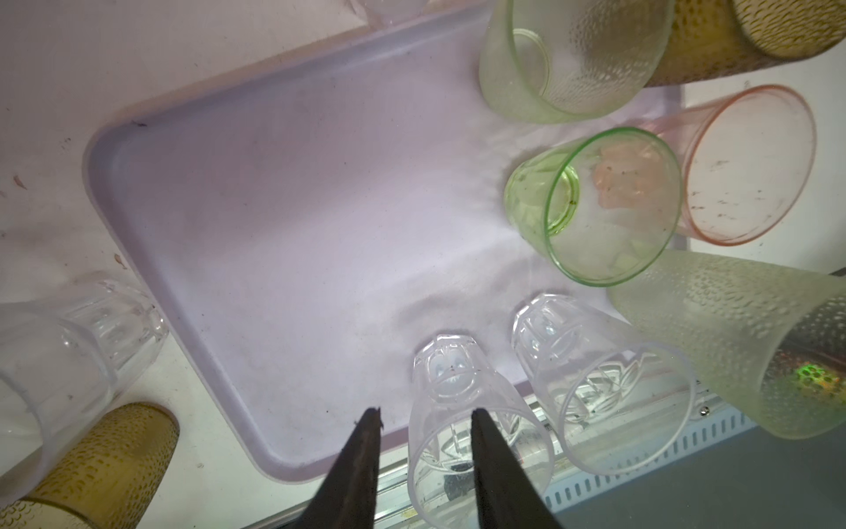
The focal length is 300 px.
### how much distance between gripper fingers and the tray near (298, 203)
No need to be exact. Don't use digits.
sixteen centimetres

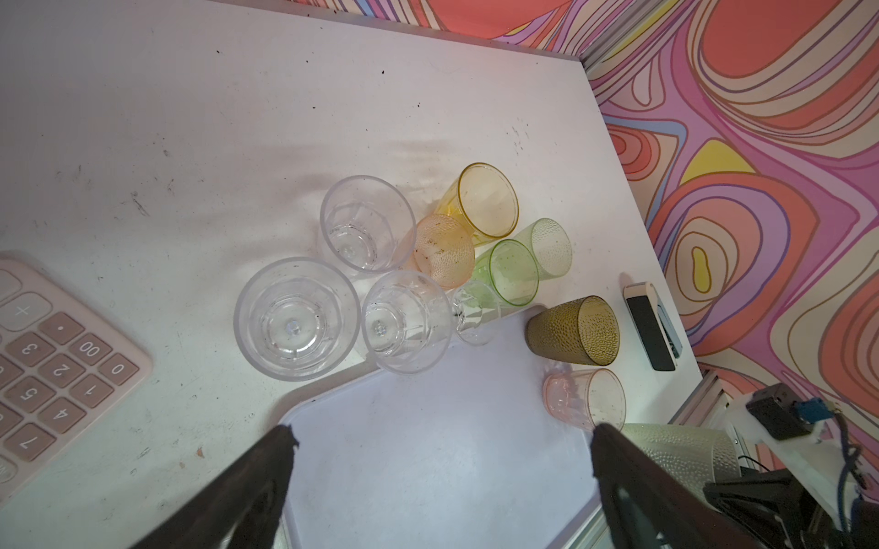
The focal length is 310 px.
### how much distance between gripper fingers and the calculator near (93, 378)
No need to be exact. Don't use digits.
twenty-seven centimetres

